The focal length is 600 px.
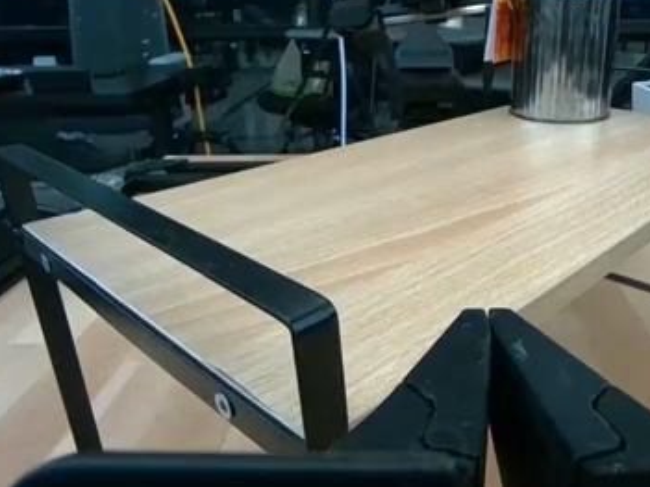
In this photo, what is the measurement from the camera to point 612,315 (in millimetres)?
437

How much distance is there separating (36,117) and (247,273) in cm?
194.8

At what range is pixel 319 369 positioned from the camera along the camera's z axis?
12.3 centimetres

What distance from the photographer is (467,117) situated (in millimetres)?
423

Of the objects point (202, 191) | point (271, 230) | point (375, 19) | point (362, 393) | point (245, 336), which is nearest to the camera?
point (362, 393)

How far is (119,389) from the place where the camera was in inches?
15.76

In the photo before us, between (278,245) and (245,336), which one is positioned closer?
(245,336)

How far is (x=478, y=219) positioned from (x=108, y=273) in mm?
136

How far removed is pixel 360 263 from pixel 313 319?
8.8cm

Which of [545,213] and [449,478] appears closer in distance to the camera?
[449,478]

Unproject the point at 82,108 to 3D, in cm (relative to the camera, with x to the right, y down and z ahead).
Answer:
(-68.6, -39.2, 185.4)

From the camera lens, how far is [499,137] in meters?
0.367

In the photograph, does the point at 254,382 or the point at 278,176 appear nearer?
the point at 254,382

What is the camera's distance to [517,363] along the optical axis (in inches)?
3.11

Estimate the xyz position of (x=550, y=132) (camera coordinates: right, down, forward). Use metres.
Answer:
(0.150, -0.074, 0.379)

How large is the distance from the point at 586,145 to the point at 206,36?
98.54 inches

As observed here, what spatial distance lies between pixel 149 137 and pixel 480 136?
167.9 centimetres

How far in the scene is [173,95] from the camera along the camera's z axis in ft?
6.492

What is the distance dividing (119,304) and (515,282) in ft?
0.391

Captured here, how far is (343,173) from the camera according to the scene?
30.9 cm

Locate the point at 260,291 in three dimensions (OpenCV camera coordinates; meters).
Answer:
(-0.013, 0.010, 0.133)

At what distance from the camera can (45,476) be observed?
39 mm

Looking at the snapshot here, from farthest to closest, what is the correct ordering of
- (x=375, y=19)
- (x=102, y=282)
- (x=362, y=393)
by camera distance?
(x=375, y=19) > (x=102, y=282) > (x=362, y=393)
